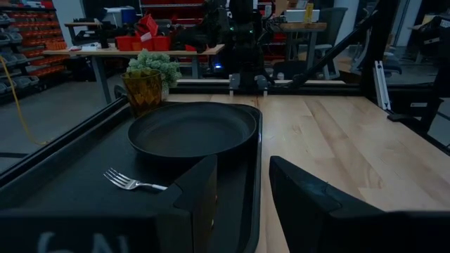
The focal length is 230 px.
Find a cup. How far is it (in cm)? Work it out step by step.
Location: (143, 81)
Edge pixels: (127, 96), (161, 86)
Size in the image = √((161 − 127)² + (96 − 86)²) = 35 px
Physical size ≈ 8.5 cm
Distance from the camera = focal length × physical size / size in the image = 230 × 8.5 / 35 = 55.9 cm
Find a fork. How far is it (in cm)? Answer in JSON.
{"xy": [119, 179], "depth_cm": 35.5}
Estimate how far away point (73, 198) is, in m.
0.32
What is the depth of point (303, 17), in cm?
204.7
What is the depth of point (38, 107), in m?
3.14
